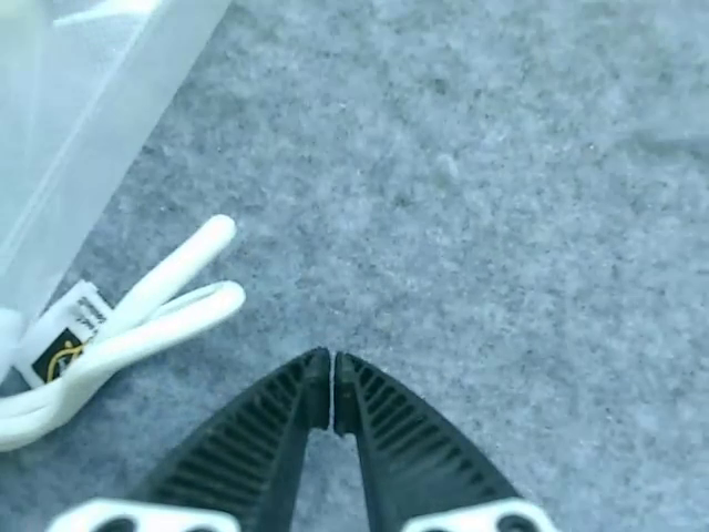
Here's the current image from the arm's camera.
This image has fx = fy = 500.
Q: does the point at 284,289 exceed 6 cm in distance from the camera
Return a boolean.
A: true
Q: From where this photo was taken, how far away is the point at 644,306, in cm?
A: 14.3 cm
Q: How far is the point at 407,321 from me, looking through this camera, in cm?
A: 14.1 cm
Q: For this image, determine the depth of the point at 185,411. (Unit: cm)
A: 13.6 cm
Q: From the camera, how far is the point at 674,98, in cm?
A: 15.4 cm
